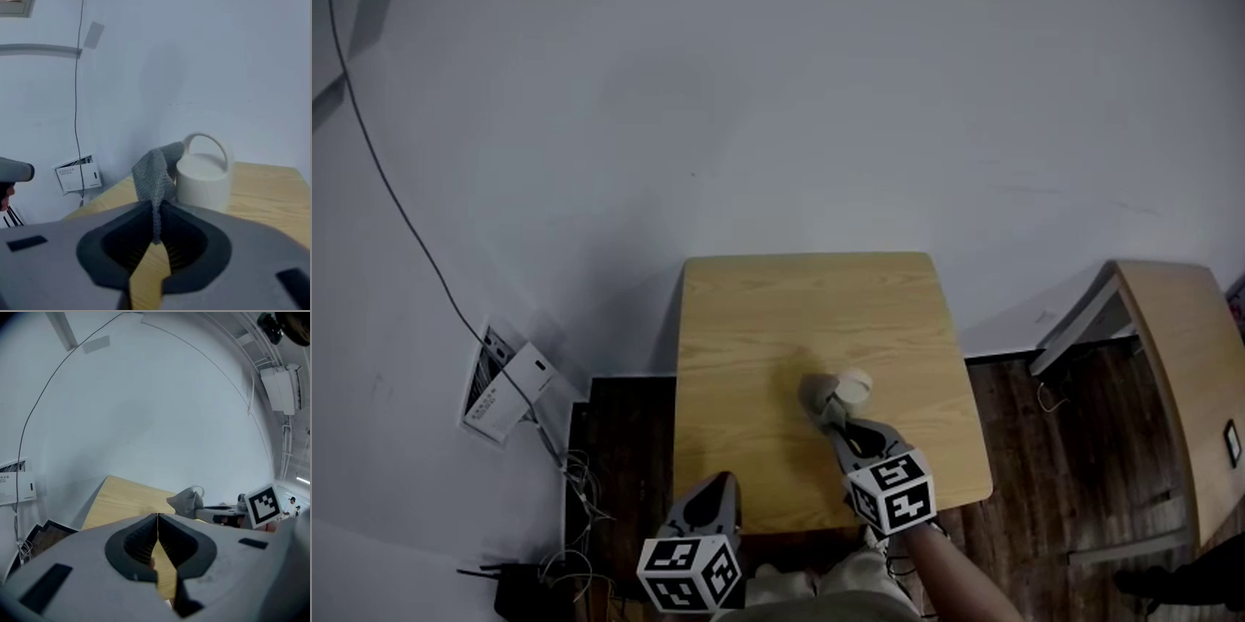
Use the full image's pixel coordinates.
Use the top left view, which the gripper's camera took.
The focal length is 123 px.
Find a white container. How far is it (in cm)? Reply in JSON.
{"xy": [205, 178], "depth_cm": 9.6}
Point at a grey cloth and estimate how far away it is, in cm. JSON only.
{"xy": [153, 171], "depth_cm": 9.4}
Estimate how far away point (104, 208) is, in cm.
28.8
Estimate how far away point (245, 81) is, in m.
0.358
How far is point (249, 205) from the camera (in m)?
0.237
